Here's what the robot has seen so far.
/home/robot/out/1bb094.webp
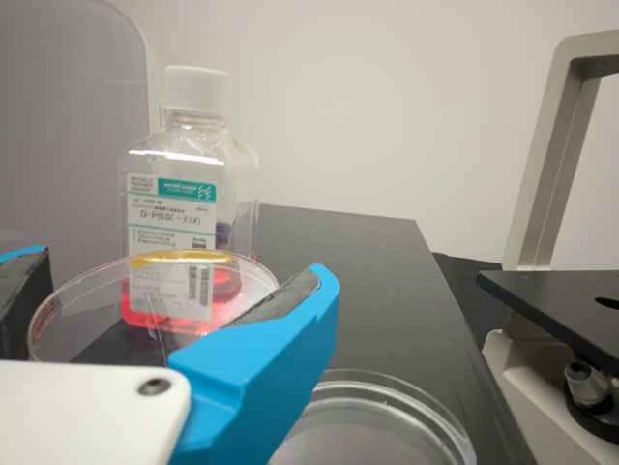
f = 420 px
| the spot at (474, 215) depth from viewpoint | 1.028 m |
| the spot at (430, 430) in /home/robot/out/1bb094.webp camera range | 0.204 m |
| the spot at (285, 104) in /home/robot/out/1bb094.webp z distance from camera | 1.026 m |
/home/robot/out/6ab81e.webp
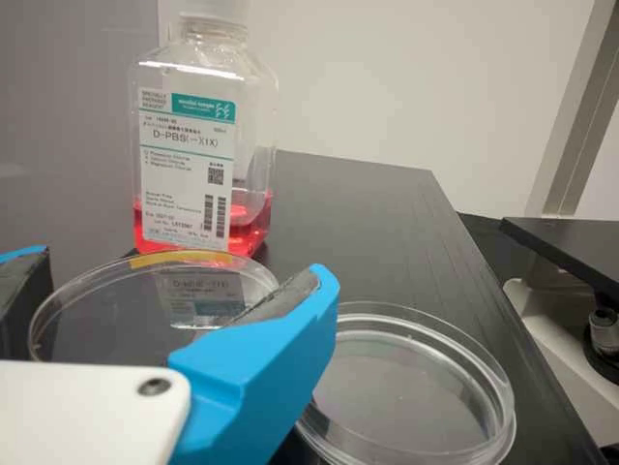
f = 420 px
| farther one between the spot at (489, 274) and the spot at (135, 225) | the spot at (489, 274) |
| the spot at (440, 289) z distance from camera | 0.278 m |
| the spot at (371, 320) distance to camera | 0.214 m |
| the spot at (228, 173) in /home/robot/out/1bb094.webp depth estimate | 0.251 m |
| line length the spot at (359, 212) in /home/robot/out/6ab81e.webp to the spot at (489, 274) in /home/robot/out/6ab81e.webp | 0.141 m |
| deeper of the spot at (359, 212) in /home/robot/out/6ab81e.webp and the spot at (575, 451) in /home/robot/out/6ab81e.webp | the spot at (359, 212) in /home/robot/out/6ab81e.webp |
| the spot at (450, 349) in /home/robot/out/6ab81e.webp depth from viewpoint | 0.199 m |
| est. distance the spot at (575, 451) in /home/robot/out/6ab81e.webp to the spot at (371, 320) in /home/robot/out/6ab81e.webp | 0.096 m |
